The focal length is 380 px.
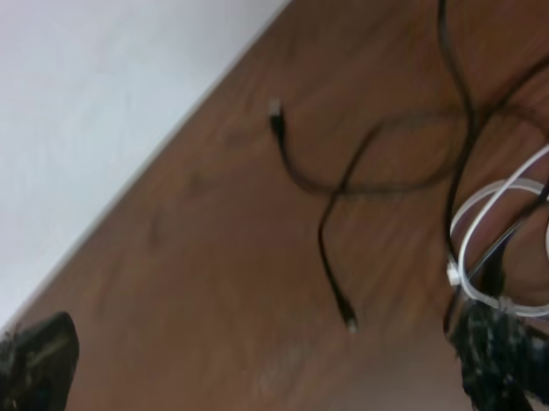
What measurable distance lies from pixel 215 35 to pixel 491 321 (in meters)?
0.417

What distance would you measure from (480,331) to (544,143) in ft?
1.040

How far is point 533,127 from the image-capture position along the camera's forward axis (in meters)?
0.335

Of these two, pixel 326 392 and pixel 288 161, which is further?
pixel 288 161

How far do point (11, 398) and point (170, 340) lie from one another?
0.420 meters

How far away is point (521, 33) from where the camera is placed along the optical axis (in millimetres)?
348

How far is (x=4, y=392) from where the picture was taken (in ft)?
0.218

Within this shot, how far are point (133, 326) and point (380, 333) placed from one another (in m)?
0.314

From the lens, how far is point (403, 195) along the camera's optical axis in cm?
37.1

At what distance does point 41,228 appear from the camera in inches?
18.70

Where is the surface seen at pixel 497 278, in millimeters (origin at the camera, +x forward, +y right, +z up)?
(332, 190, -63)

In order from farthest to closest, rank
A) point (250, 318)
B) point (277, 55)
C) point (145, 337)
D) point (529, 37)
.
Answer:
point (145, 337) → point (277, 55) → point (250, 318) → point (529, 37)

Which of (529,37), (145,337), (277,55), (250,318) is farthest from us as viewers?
(145,337)

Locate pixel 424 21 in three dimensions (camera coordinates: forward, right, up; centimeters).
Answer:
(38.4, 15.0, 18.4)

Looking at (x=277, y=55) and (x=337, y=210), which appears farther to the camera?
(x=277, y=55)

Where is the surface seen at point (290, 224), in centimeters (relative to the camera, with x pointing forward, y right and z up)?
(41.6, 1.7, -2.0)

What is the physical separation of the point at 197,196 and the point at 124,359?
0.783ft

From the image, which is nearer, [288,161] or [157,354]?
[288,161]

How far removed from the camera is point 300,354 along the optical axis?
15.48 inches

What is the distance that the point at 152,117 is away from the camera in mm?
452

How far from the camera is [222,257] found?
17.55 inches

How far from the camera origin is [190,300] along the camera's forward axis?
45.6cm

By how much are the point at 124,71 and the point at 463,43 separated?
33.5cm
